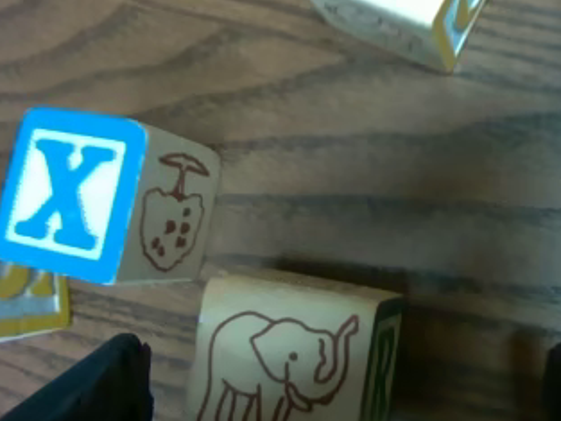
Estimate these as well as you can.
The real-world width of the letter cube at column 106, row 203 is close to 41 mm.
The 3D distance between the letter cube at column 106, row 203 and the elephant cube at column 298, row 334 comes to 44 mm.
